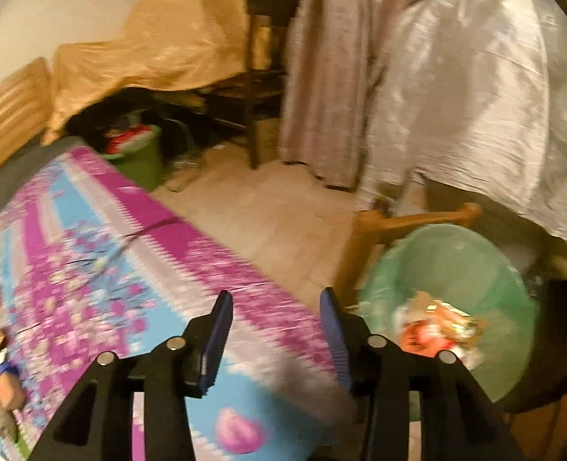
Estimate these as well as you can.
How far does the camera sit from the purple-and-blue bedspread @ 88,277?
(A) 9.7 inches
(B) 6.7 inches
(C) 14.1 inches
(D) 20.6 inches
A
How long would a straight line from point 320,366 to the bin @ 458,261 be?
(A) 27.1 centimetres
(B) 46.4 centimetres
A
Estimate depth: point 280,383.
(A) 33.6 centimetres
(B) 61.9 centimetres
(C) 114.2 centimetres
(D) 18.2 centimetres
D
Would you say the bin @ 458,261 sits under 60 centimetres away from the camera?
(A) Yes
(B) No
A
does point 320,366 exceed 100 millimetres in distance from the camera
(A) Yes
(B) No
A
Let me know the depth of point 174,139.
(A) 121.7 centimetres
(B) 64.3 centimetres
A
